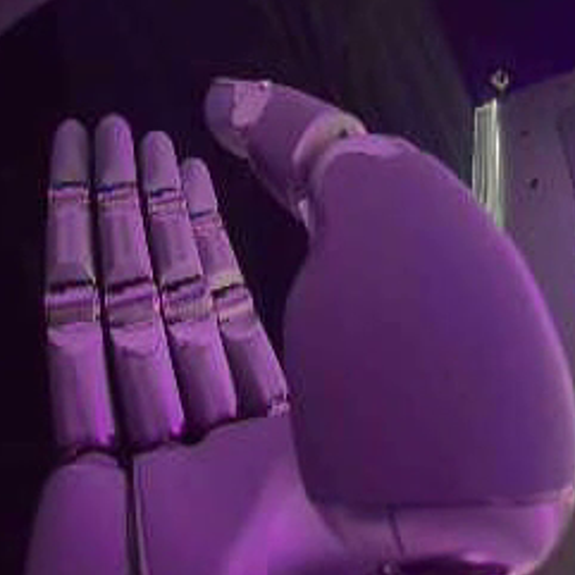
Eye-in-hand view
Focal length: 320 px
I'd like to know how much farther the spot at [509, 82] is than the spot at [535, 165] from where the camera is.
The depth of the spot at [509, 82] minus the depth of the spot at [535, 165] comes out to 1.1 ft.
